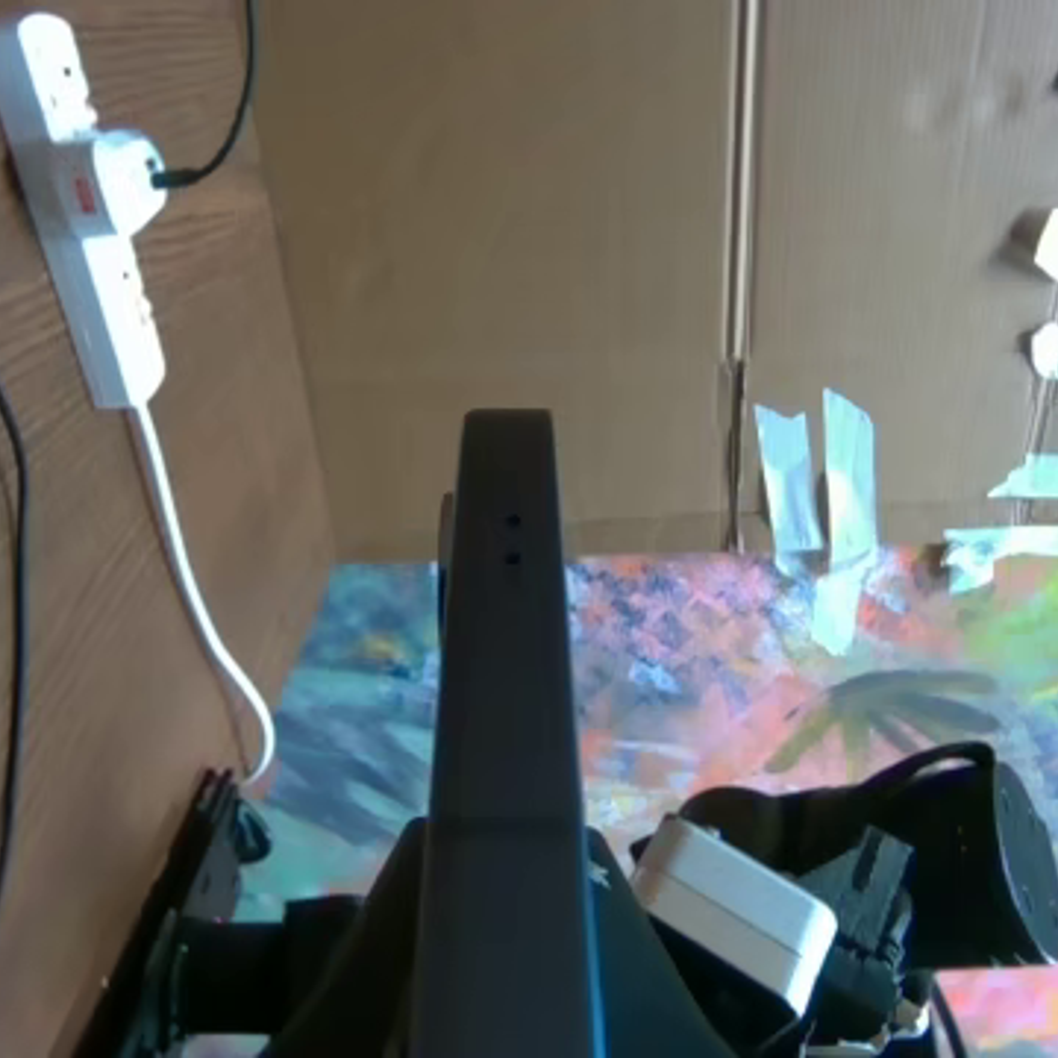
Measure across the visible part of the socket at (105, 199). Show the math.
Actual size: about 6.3 cm
Endpoints: (35, 222), (150, 186)
Size in the image = sqrt((150 - 35)^2 + (222 - 186)^2) = 121 px
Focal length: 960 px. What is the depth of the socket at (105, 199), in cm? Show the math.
Distance = focal length * actual size / size in the image = 960 * 6.3 / 121 = 50.0 cm
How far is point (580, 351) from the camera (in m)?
0.95
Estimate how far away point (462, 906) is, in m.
0.07
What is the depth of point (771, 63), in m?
0.81
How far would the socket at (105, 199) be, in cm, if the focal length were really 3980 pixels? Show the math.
Distance = focal length * actual size / size in the image = 3980 * 6.3 / 121 = 207.2 cm
